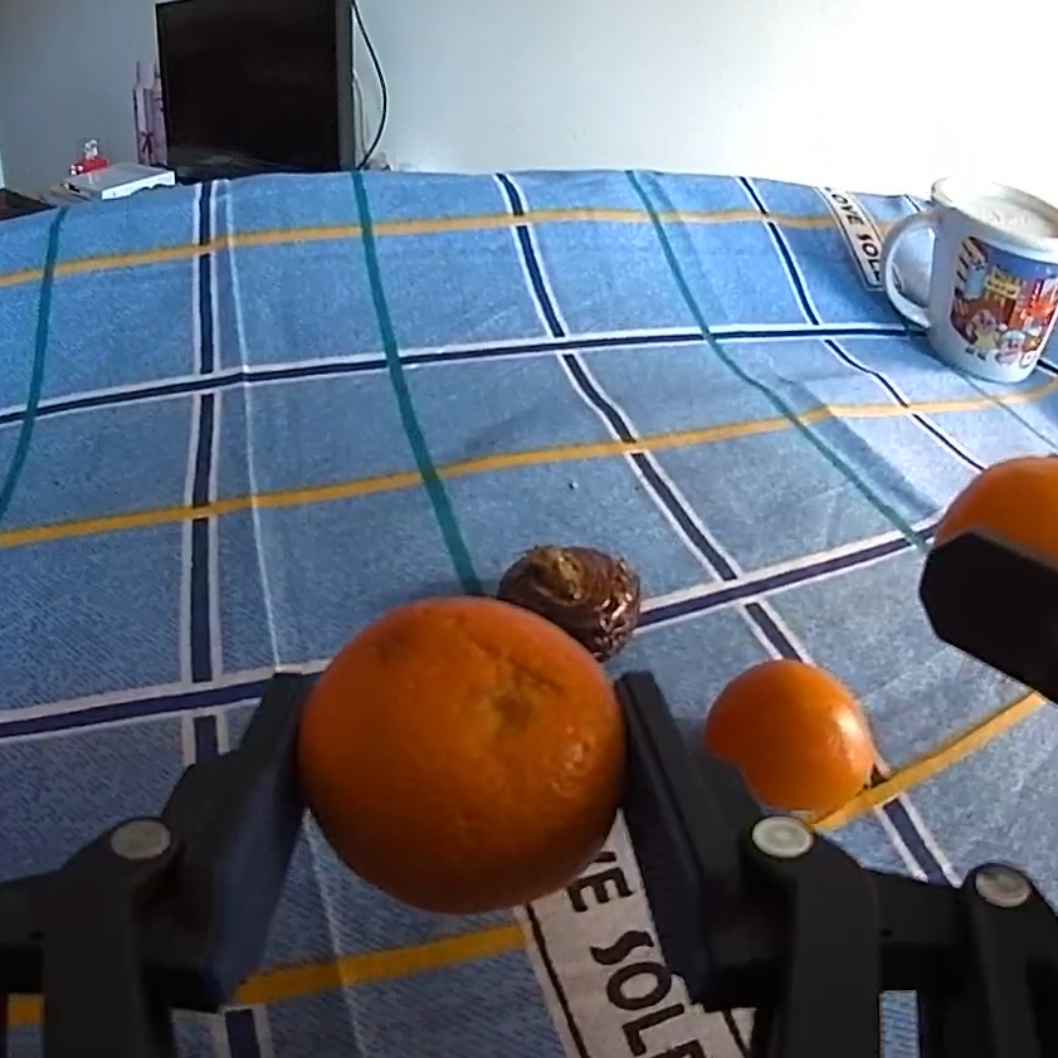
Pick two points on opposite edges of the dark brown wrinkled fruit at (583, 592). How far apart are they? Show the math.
Physical size: about 3.5 cm
Edge pixels: (519, 553), (636, 625)
Apparent size = sqrt((636 - 519)^2 + (625 - 553)^2) = 137 px
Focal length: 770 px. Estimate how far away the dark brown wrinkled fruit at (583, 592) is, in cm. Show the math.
Distance = focal length * physical size / apparent size = 770 * 3.5 / 137 = 19.7 cm
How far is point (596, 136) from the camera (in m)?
1.26
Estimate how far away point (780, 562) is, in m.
0.23
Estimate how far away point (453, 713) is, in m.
0.09
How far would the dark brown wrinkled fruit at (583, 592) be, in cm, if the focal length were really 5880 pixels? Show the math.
Distance = focal length * physical size / apparent size = 5880 * 3.5 / 137 = 150.2 cm
